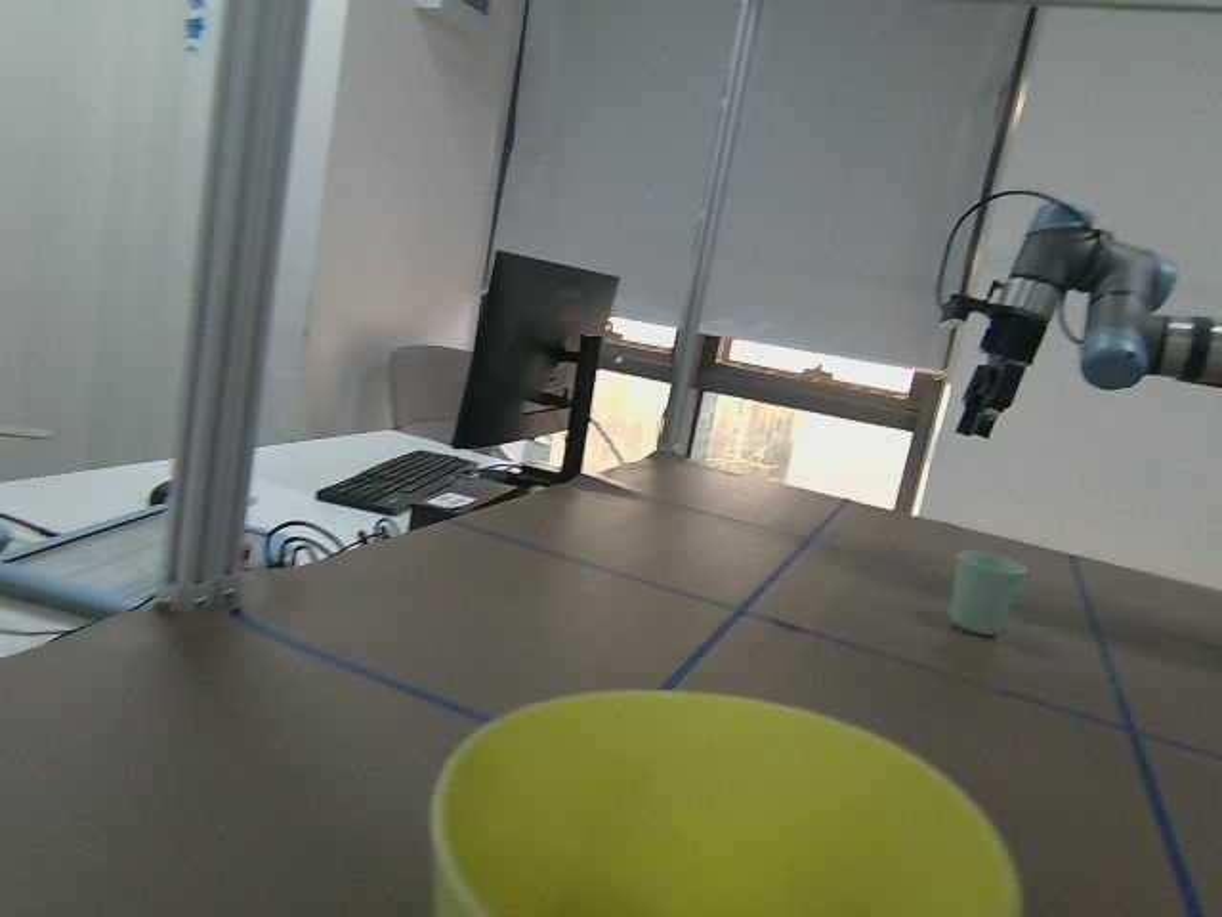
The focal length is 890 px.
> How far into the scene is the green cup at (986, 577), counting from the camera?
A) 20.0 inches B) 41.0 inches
B
